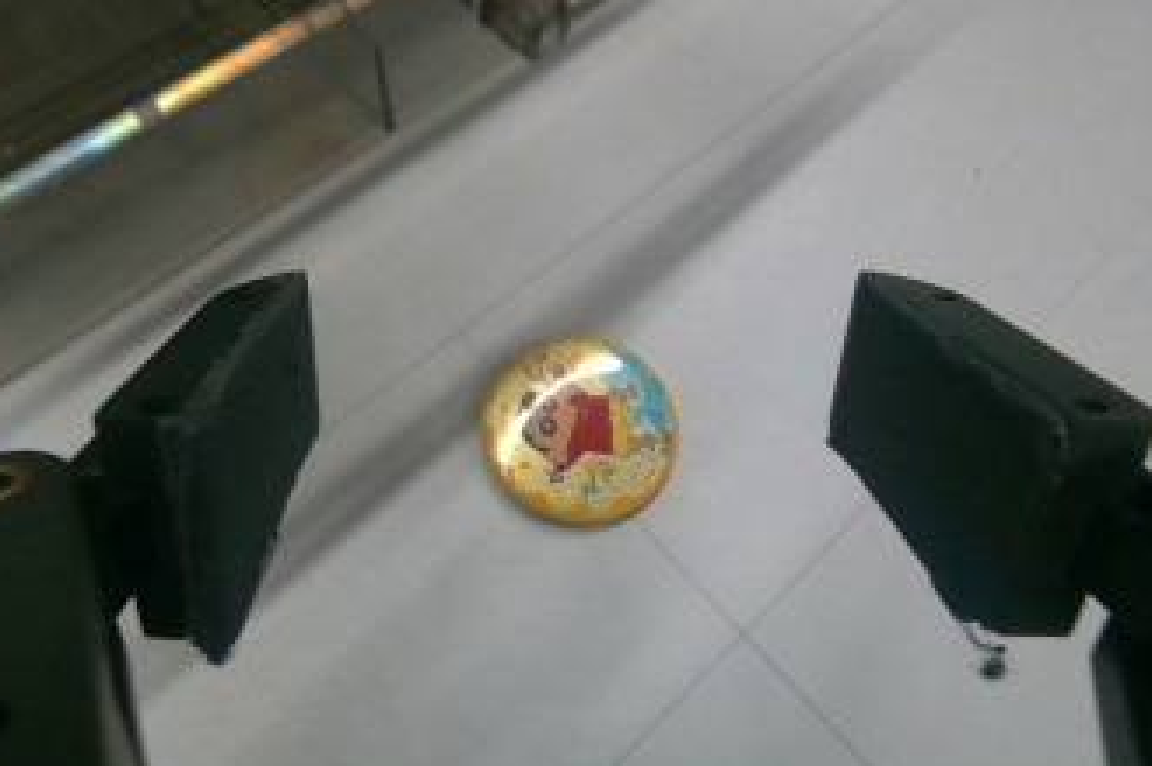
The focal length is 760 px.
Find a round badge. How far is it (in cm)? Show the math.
Location: (576, 407)
Edge pixels: (481, 430), (674, 430)
Span in pixels = 674 − 481 = 193 px
Real span ≈ 4.2 cm
Depth = focal length × real span / span in pixels = 760 × 4.2 / 193 = 16.5 cm
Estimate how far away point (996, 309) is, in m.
0.186
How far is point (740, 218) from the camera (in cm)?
19.5
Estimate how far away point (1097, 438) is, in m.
0.070
